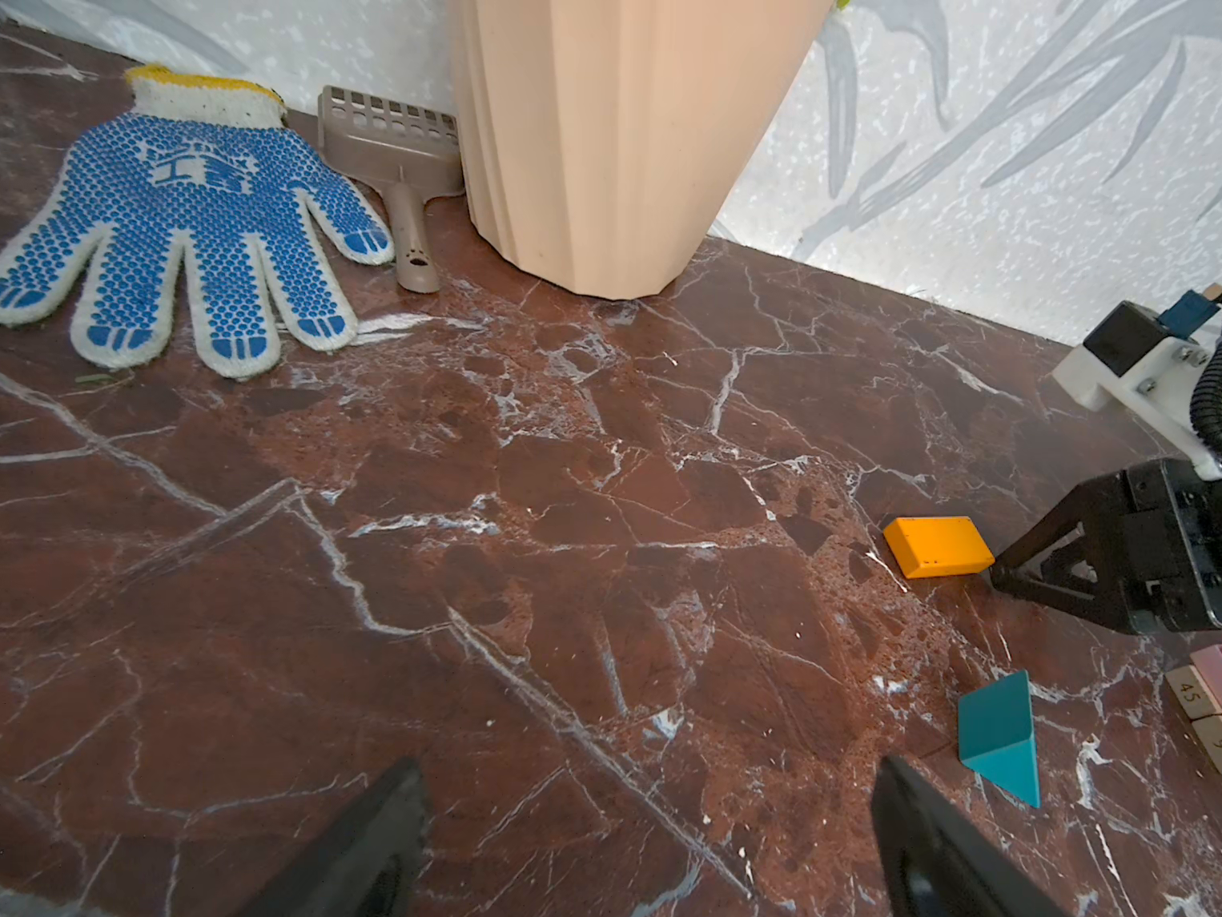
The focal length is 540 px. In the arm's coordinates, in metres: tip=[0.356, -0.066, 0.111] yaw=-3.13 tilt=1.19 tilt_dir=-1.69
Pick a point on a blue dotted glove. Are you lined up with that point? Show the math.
Blue dotted glove: pixel (194, 178)
Where the gripper would land if it went straight down: (542, 872)
Error right in the picture ~ -0.214 m
Error up in the picture ~ 0.270 m
Picture right, in the arm's axes = (cos(yaw), sin(yaw)) = (cos(-3.13), sin(-3.13)) = (-1.000, -0.012)
Picture up, in the arm's axes = (-sin(yaw), cos(yaw)) = (0.012, -1.000)
Move = error right * picture right + error up * picture up = -0.214 * (-1.000, -0.012) + 0.270 * (0.012, -1.000) = (0.217, -0.267) m
Target = tip + move = (0.356, -0.066) + (0.217, -0.267) = (0.573, -0.333) m
Distance to move = sqrt(0.217**2 + (-0.267)**2) = 0.344 m
Lined up (within 0.02 m)? 0.344 >= 0.02, so no
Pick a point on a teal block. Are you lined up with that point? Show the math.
Teal block: pixel (995, 709)
Where the gripper would land if it went straight down: (542, 872)
Error right in the picture ~ 0.189 m
Error up in the picture ~ 0.058 m
Picture right, in the arm's axes = (cos(yaw), sin(yaw)) = (cos(-3.13), sin(-3.13)) = (-1.000, -0.012)
Picture up, in the arm's axes = (-sin(yaw), cos(yaw)) = (0.012, -1.000)
Move = error right * picture right + error up * picture up = 0.189 * (-1.000, -0.012) + 0.058 * (0.012, -1.000) = (-0.188, -0.060) m
Target = tip + move = (0.356, -0.066) + (-0.188, -0.060) = (0.168, -0.126) m
Distance to move = sqrt((-0.188)**2 + (-0.060)**2) = 0.197 m
Lined up (within 0.02 m)? 0.197 >= 0.02, so no
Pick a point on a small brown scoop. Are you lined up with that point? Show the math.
Small brown scoop: pixel (387, 142)
Where the gripper would land if it went straight down: (542, 872)
Error right in the picture ~ -0.140 m
Error up in the picture ~ 0.338 m
Picture right, in the arm's axes = (cos(yaw), sin(yaw)) = (cos(-3.13), sin(-3.13)) = (-1.000, -0.012)
Picture up, in the arm's axes = (-sin(yaw), cos(yaw)) = (0.012, -1.000)
Move = error right * picture right + error up * picture up = -0.140 * (-1.000, -0.012) + 0.338 * (0.012, -1.000) = (0.144, -0.336) m
Target = tip + move = (0.356, -0.066) + (0.144, -0.336) = (0.500, -0.402) m
Distance to move = sqrt(0.144**2 + (-0.336)**2) = 0.366 m
Lined up (within 0.02 m)? 0.366 >= 0.02, so no
